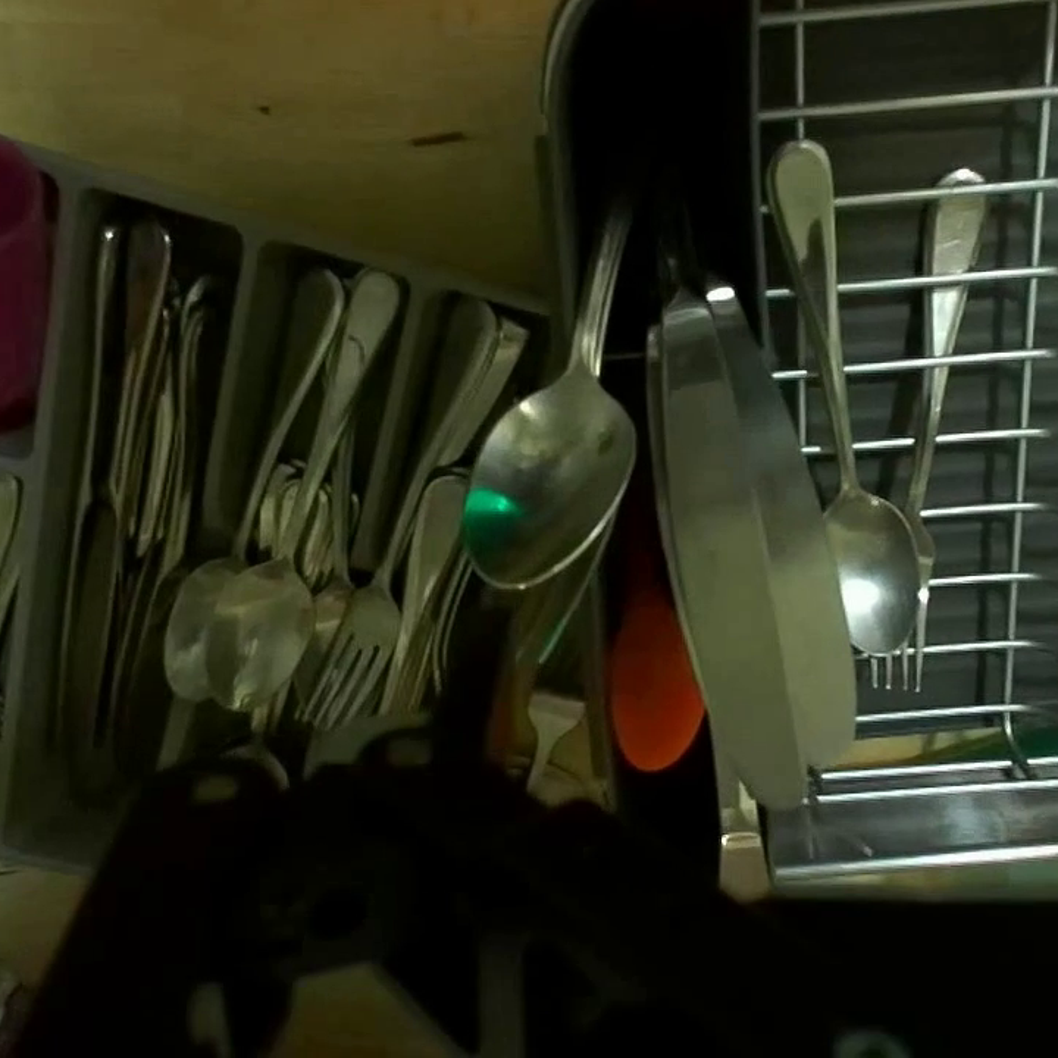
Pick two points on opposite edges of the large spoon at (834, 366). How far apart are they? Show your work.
Real size ~ 19.3 cm
Endpoints: (785, 144), (897, 649)
Apparent size = sqrt((897 - 785)**2 + (649 - 144)**2) = 517 px
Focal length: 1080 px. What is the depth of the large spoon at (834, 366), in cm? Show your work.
Distance = focal length * real size / apparent size = 1080 * 19.3 / 517 = 40.3 cm
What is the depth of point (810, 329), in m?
0.391
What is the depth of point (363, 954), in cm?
11.5
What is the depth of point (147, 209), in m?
0.391
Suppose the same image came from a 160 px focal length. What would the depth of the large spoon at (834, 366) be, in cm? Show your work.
Distance = focal length * real size / apparent size = 160 * 19.3 / 517 = 6.0 cm
